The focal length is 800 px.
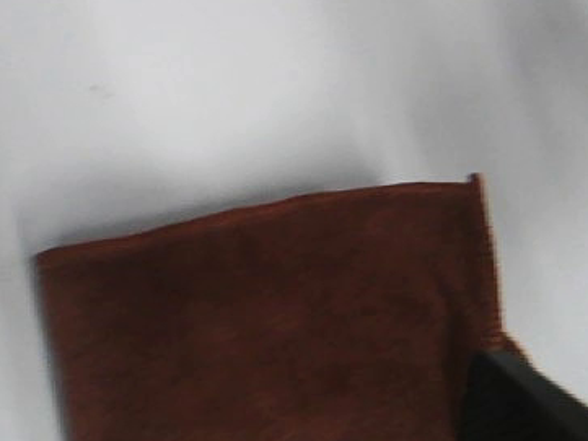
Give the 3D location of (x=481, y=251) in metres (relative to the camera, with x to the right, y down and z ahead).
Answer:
(0.080, 0.013, 0.356)

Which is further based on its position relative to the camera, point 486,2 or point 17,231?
point 486,2

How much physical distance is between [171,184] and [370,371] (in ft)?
0.352

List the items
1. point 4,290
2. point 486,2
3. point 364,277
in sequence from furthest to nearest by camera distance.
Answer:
1. point 486,2
2. point 364,277
3. point 4,290

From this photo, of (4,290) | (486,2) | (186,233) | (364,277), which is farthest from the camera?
(486,2)

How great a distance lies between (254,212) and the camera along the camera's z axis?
0.296 m

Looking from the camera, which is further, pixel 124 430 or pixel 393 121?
pixel 393 121

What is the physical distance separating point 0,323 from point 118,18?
113mm

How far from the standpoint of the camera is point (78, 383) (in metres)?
0.256

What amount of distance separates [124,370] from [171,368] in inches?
0.67

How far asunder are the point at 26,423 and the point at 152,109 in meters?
0.114

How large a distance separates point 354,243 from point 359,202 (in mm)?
16

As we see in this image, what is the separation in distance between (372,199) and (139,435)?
0.427 feet

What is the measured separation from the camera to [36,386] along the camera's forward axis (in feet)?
0.821

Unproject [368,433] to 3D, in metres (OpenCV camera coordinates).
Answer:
(0.028, 0.081, 0.314)

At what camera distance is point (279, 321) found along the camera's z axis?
298 mm

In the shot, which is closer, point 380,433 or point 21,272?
point 21,272

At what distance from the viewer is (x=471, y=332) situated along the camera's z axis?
0.347m

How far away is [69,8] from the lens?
0.271 meters

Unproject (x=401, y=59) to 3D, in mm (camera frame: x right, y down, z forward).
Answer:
(45, -69, 347)

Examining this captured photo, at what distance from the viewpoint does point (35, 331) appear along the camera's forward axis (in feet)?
0.826

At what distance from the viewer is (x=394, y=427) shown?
321 mm

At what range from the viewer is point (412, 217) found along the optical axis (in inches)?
13.31
